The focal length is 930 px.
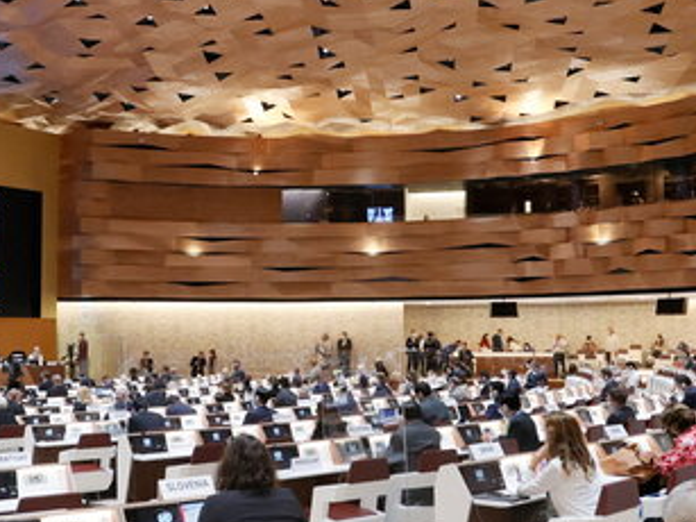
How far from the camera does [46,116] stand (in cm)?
2682

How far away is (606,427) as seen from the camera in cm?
910

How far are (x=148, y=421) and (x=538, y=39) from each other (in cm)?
1375

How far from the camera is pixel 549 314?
29.9 meters

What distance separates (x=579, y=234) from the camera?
26730 mm

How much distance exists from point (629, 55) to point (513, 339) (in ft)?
35.8

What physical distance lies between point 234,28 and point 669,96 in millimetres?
12685

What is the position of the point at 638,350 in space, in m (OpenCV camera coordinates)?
(8.35, 2.64, 27.31)

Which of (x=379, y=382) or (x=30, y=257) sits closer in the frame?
(x=379, y=382)

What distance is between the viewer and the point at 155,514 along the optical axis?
16.1 ft

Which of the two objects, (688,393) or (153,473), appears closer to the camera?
(153,473)

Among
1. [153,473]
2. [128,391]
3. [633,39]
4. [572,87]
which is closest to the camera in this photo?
[153,473]

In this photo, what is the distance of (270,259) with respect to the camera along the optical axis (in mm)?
28793

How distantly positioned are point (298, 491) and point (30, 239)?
20.8 metres

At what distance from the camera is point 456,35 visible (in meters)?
20.3

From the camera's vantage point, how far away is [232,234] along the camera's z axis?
28.7 metres

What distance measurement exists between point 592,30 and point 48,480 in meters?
16.6

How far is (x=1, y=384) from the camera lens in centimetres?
2263

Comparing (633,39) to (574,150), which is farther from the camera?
(574,150)

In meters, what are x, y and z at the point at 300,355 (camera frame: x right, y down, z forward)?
(-1.59, 3.14, 30.54)

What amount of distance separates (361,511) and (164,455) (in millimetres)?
2589

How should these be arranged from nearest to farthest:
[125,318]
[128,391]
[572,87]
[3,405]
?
[3,405] < [128,391] < [572,87] < [125,318]

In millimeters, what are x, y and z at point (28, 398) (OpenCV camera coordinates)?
(-5655, 2433, 16095)
